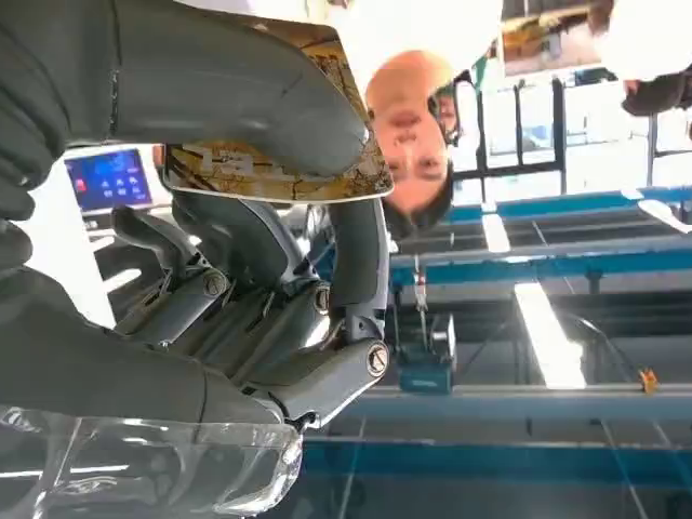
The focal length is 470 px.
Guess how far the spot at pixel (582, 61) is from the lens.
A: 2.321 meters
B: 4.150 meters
A
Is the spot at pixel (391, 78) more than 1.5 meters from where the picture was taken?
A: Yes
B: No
B
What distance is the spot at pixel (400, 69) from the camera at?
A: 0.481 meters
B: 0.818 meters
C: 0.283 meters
B
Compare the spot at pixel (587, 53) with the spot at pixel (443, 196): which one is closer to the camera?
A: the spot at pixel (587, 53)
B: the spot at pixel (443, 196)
B
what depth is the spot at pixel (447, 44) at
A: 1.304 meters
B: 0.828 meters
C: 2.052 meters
B
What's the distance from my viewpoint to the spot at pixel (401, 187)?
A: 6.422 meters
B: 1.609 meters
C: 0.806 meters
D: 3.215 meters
C
